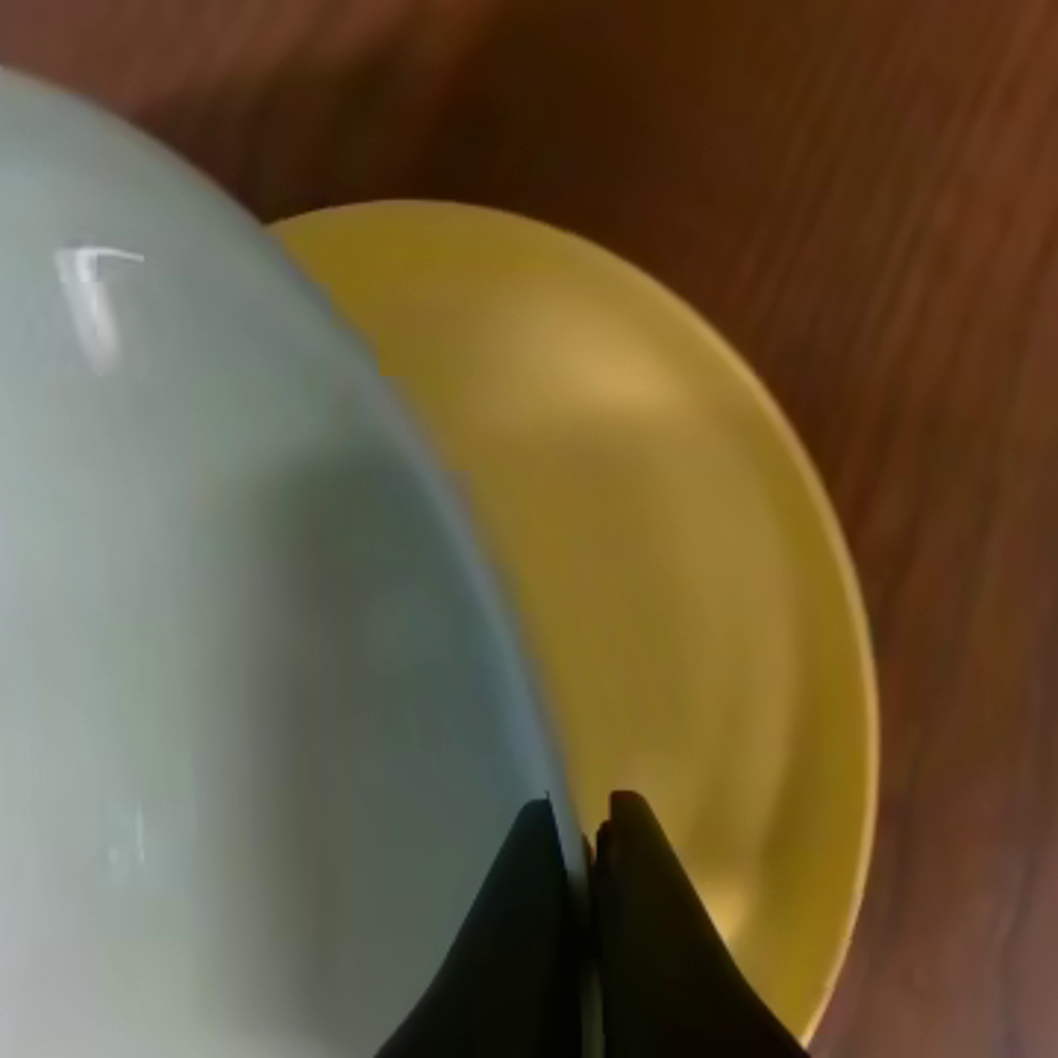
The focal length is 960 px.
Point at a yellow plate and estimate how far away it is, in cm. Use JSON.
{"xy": [598, 412], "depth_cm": 16.9}
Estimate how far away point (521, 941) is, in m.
0.066
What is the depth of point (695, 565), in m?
0.161
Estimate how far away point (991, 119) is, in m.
0.159
